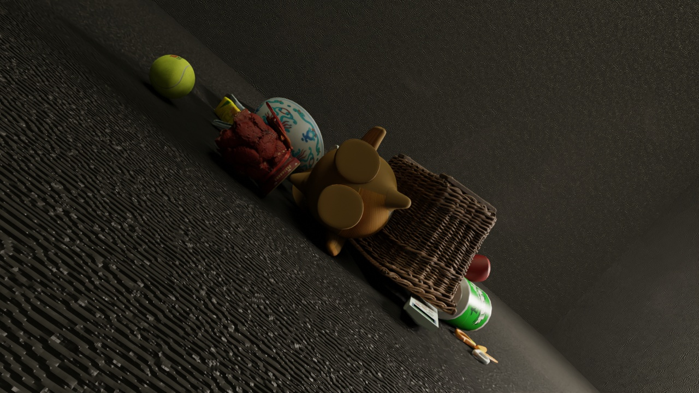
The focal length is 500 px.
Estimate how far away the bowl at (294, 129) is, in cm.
82.8
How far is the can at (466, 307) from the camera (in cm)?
93.4
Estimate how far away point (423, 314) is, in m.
0.735
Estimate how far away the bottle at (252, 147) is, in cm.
69.5
